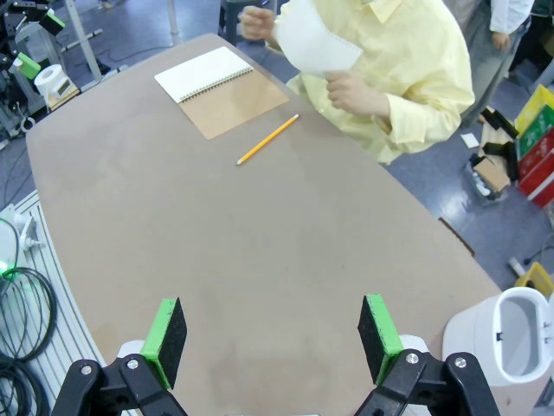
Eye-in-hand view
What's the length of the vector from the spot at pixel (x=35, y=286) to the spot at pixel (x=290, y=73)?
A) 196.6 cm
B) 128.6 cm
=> A
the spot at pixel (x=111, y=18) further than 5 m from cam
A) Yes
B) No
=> B
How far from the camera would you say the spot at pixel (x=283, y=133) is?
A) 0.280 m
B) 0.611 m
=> B
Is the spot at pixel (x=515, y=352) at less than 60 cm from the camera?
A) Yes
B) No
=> A
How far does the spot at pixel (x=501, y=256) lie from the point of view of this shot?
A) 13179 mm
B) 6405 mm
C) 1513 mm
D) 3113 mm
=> C
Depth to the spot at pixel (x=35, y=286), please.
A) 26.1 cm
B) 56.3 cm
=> B
